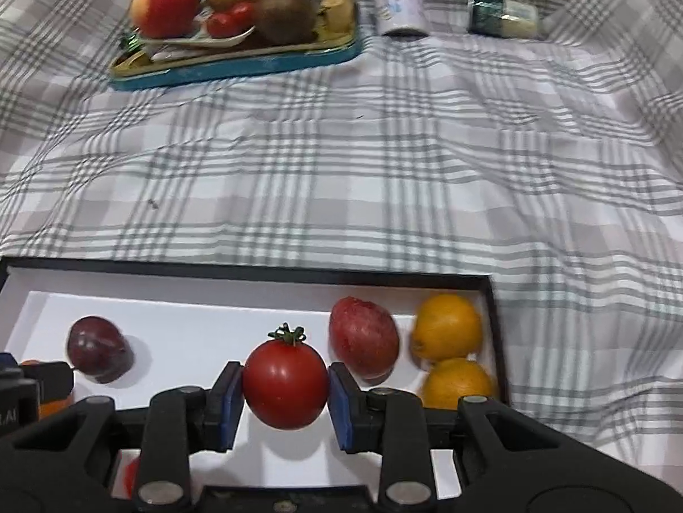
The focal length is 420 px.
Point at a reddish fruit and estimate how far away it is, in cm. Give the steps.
Location: (362, 327)
Endpoints: (328, 329), (399, 349)
Span in pixels = √((399 - 328)² + (349 - 329)²) = 74 px
Actual span ≈ 4.0 cm
Distance = focal length · actual span / span in pixels = 420 · 4.0 / 74 = 22.7 cm
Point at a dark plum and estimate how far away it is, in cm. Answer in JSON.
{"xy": [98, 351], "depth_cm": 23.0}
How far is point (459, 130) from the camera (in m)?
0.315
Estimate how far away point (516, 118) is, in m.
0.336
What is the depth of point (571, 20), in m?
0.377
